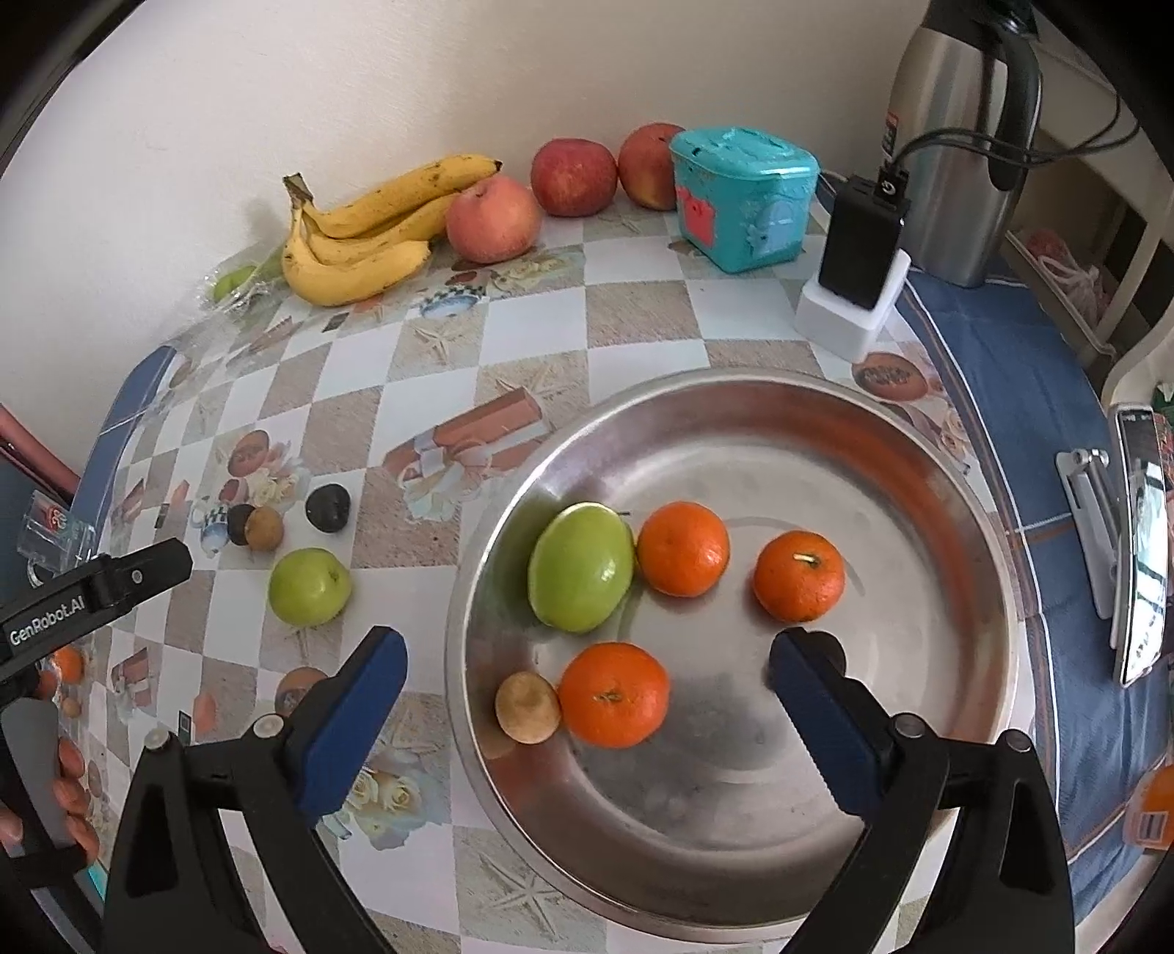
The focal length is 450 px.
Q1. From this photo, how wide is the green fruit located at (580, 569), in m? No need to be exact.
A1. 0.04

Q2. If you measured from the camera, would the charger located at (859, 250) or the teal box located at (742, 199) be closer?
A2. charger

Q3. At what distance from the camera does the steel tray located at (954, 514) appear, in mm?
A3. 149

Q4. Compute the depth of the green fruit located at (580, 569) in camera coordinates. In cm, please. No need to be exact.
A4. 16

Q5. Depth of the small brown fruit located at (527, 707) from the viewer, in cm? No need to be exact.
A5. 15

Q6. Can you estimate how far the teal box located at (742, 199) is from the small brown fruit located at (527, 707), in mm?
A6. 281

